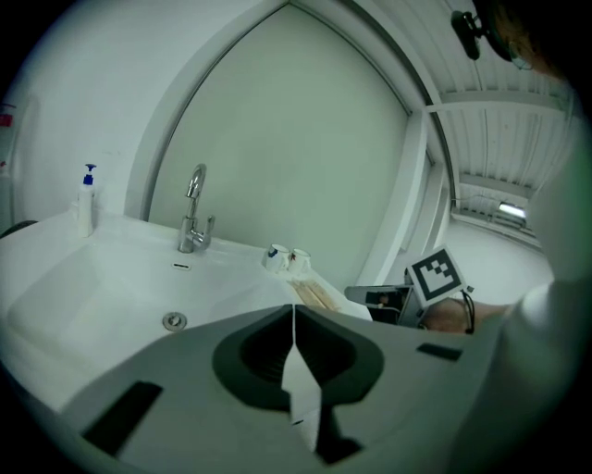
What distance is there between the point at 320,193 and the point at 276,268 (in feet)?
1.634

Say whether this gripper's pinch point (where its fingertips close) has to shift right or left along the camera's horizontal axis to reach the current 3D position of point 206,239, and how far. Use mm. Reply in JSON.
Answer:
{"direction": "left", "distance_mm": 254}

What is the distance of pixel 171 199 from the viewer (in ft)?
1.466

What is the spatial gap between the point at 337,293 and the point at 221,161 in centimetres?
69.8

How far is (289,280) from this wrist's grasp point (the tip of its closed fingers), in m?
0.398

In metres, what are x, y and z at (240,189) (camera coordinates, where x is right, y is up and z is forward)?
(-0.240, 0.211, 0.572)

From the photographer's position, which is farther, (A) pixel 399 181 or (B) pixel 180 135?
(A) pixel 399 181

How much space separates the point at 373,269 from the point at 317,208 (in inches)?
32.61

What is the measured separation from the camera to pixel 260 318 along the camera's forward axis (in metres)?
0.080

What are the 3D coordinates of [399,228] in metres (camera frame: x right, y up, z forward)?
(0.897, 0.079, 1.047)

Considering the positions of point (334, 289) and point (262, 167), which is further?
point (262, 167)

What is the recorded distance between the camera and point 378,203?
105.5 centimetres

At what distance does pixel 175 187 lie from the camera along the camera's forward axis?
442 mm

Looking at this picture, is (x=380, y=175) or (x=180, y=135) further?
(x=380, y=175)

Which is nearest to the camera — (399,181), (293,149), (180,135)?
(180,135)

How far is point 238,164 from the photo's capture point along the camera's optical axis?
53.4cm

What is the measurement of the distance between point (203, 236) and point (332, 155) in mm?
766

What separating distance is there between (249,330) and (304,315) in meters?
0.041

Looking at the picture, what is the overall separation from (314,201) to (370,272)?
88.9 centimetres

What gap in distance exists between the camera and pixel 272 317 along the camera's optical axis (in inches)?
3.29

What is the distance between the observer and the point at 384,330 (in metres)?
0.061

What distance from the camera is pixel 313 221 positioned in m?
0.801

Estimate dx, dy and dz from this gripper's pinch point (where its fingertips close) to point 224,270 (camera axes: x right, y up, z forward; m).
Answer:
(-0.229, -0.051, 0.289)

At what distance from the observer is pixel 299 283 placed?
18.75 inches

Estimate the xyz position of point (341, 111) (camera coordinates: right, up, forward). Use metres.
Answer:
(0.283, 0.772, 0.661)

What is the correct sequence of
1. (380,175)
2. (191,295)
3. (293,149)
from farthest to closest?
(380,175)
(293,149)
(191,295)

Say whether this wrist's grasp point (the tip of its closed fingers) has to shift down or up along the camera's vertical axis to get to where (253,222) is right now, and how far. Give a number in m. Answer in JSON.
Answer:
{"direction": "up", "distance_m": 0.123}
